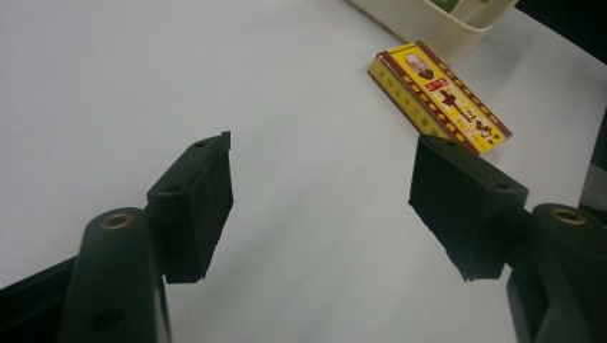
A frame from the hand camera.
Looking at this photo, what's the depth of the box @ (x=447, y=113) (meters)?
0.250 m
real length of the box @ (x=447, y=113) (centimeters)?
11.7 cm
